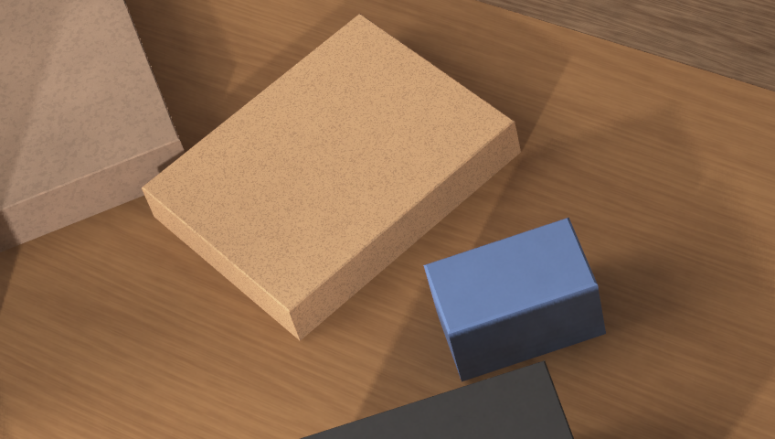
Distance between the box at column 332, row 174 and the spot at pixel column 151, row 16 please
Reply in plain English.
Answer: It's about 215 millimeters.
How far from the camera would you say the block at column 515, row 299 is? Reply in plain English.
Answer: The block at column 515, row 299 sits about 1061 millimeters away.
How far from the camera would you say the box at column 332, row 174 is? Reply in plain English.
Answer: Somewhere near 1159 millimeters.
distance camera the spot at pixel column 79, row 206
Reply in plain English.
Answer: 1201 millimeters.
Could you check if the spot at pixel column 728, row 174 is closer to the camera than 3000 millimeters?
Answer: Yes
distance from the block at column 515, row 299 to the spot at pixel column 507, row 393? Reply in plain English.
Answer: Approximately 78 millimeters.
Along the camera's optical axis, how much farther is the spot at pixel column 151, row 16 than the spot at pixel column 771, row 309? Reply in plain English.
Answer: Close to 218 millimeters.
How far does the camera sit from the spot at pixel column 443, row 113? Reply in plain English.
Answer: Somewhere near 1171 millimeters.
